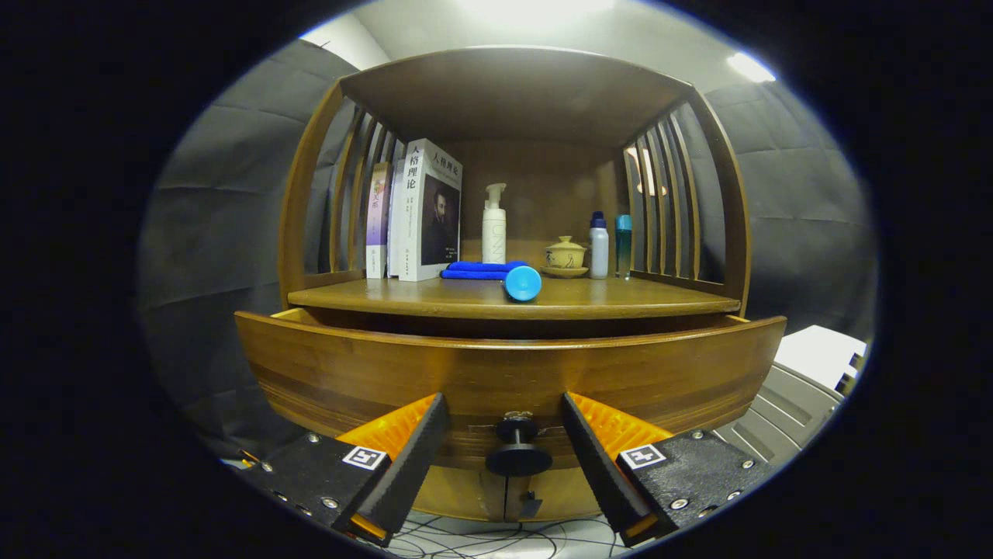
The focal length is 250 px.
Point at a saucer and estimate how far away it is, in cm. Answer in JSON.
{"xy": [565, 273], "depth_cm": 43.0}
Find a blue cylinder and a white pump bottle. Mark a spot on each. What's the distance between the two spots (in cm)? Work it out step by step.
Blue cylinder: pixel (523, 282), depth ≈ 22.4 cm
White pump bottle: pixel (494, 225), depth ≈ 43.9 cm
Gap in the image plane ≈ 12.8 cm
Depth gap = 43.9 - 22.4 = 21.5 cm
Straight-line distance = √(gap in the image plane² + depth gap²) = √(12.8² + 21.5²) = 25.0 cm
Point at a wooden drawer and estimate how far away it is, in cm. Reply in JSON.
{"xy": [372, 373], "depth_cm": 14.3}
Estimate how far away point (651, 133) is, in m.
0.35
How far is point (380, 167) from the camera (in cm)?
36.6
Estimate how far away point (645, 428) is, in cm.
8.6
